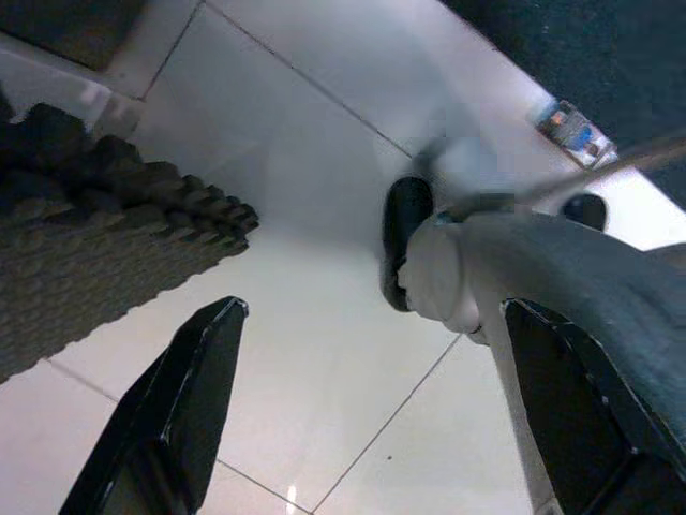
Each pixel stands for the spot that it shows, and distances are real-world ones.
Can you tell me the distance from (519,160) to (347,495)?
597mm

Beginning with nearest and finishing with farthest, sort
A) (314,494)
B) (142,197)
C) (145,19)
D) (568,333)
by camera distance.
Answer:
(568,333)
(142,197)
(145,19)
(314,494)

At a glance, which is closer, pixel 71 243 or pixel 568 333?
pixel 568 333

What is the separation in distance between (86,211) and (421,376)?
0.55 m

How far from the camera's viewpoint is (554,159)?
59.9 centimetres

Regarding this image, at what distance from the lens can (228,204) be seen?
0.48m

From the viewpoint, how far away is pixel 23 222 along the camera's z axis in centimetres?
21.9

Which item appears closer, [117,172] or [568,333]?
[568,333]

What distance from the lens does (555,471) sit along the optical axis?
3.42 inches

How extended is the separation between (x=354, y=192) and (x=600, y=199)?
1.128 ft

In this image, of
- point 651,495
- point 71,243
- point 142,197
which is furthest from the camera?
point 142,197

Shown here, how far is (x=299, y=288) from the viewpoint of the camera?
0.64m

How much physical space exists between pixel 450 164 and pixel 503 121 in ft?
0.29

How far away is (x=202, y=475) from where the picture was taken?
3.17 inches

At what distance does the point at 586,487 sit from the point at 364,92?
569 mm

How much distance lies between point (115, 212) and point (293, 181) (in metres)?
0.36

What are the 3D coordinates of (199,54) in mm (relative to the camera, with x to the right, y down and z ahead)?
(-193, -261, 571)

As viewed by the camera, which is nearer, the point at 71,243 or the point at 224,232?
the point at 71,243

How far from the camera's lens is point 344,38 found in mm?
570

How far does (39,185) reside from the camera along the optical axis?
0.22 m

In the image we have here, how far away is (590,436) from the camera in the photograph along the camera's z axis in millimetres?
76

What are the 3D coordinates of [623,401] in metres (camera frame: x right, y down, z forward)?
(0.046, 0.025, 0.073)

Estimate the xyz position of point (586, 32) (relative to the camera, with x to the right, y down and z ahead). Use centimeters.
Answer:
(39.0, -35.8, 70.7)
